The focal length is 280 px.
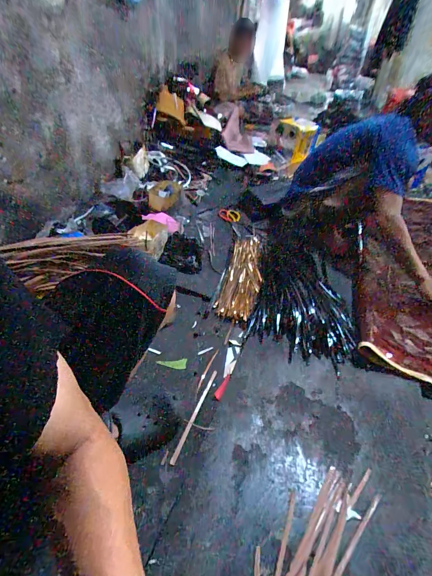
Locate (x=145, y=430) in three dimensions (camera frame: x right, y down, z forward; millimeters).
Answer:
(-142, 289, 574)

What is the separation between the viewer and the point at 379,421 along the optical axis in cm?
63.0

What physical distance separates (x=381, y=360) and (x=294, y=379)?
23.4 cm

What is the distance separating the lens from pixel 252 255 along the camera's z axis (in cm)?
112.9

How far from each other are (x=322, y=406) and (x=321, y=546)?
0.249 metres

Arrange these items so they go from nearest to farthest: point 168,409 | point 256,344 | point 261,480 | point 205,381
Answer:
point 261,480 → point 168,409 → point 205,381 → point 256,344

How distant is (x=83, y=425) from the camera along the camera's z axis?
0.295 meters

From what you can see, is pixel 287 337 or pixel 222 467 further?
pixel 287 337

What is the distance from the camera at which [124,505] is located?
0.913 feet

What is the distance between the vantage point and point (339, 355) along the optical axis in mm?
755

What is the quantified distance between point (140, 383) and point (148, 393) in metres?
0.031

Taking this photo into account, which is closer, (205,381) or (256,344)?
(205,381)

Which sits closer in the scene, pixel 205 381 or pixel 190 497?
pixel 190 497

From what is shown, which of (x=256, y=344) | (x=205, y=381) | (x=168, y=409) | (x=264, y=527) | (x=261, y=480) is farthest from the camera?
(x=256, y=344)

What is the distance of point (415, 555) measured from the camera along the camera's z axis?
0.461 meters

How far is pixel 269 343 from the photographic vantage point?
80.2 cm

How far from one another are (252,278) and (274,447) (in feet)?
1.926

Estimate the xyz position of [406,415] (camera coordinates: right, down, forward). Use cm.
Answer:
(43.3, 29.2, 64.5)

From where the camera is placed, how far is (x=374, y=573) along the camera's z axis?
0.438 m

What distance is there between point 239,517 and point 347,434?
0.276 meters

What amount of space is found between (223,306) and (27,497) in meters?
0.667

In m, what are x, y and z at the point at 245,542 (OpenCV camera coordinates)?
(0.048, 0.413, 0.460)

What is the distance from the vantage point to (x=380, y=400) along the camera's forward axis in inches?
26.19
